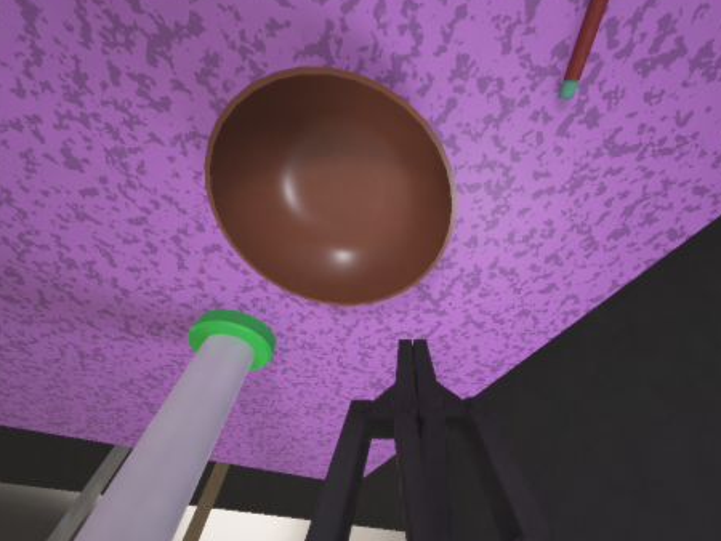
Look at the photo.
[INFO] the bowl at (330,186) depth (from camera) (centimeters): 22
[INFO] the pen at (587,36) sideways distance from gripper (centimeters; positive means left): -10
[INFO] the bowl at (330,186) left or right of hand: left
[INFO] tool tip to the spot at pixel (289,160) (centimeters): 16
